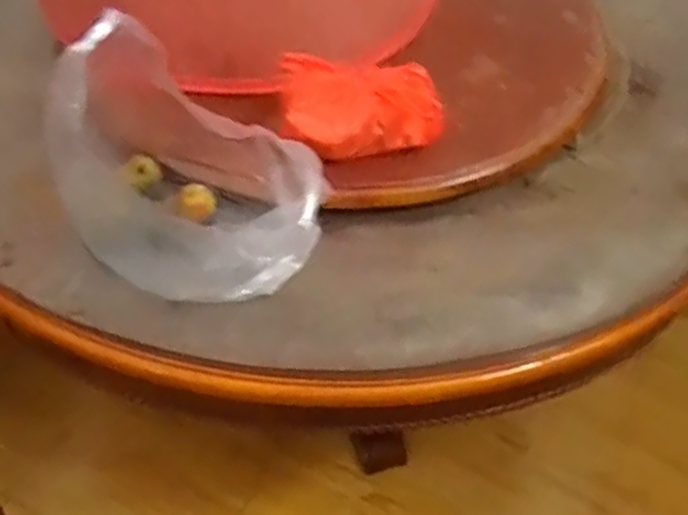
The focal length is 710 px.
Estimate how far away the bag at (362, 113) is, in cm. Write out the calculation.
Edges: (283, 106), (442, 106)
Physical size ≈ 18.0 cm
Size in the image = 442 − 283 = 159 px
Distance from the camera = focal length × physical size ÷ size in the image = 710 × 18.0 ÷ 159 = 80.4 cm
